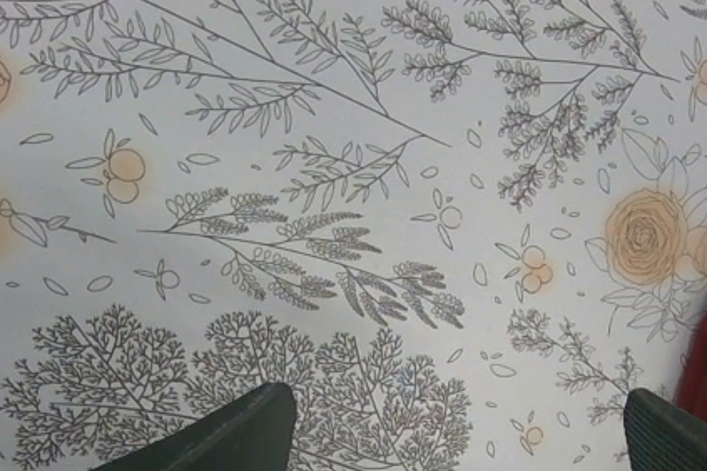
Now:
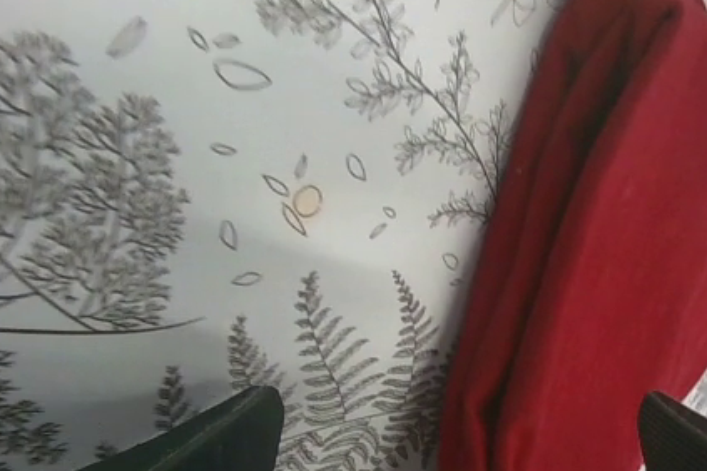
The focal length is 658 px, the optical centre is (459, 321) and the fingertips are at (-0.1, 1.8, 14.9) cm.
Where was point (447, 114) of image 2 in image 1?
[621, 392]
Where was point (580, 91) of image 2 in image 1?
out of view
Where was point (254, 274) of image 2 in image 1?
out of view
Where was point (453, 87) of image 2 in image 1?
[625, 377]
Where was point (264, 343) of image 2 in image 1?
out of view
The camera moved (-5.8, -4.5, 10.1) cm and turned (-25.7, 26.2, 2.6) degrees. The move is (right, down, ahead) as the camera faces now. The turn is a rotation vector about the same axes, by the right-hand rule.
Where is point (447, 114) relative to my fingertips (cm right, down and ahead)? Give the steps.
In image 1: (621, 392)
Lens distortion: small
Corrected for the turn = (621, 392) rotated by (25.7, -26.2, -2.6) degrees = (306, 82)
Shift in x = 306 - 447 = -141 px
Pixels from centre = 306 - 459 = -153 px
Depth = (focal length × move right - pixels from centre × move ahead) / shift = (658 × (-5.8) - (-153) × 10.1) / (-141) = (-3816.4 - (-1545.3)) / (-141) = -2271.1 / (-141) = 16.1 cm
Right of the camera = (x - centre x) × depth / focal length = (447 - 459) × 16.1 / 658 = -0.3 cm
Down from the camera = (y - centre y) × depth / focal length = (114 - 321) × 16.1 / 658 = -5.1 cm
From the fingertips = (right, down, depth) - fingertips = (-0.3, -5.1, 16.1) - (-0.1, 1.8, 14.9) = (-0.2, -6.9, 1.2) cm
Between the fingers? no
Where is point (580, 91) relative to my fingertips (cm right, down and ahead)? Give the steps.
In image 1: out of view, so can't triangulate
Depth ≈ 17.1 cm
Right of the camera = (x - centre x) × depth / focal length = (580 - 459) × 17.1 / 658 = 3.1 cm
Down from the camera = (y - centre y) × depth / focal length = (91 - 321) × 17.1 / 658 = -6.0 cm
From the fingertips = (right, down, depth) - fingertips = (3.1, -6.0, 17.1) - (-0.1, 1.8, 14.9) = (3.2, -7.8, 2.2) cm
Between the fingers? no
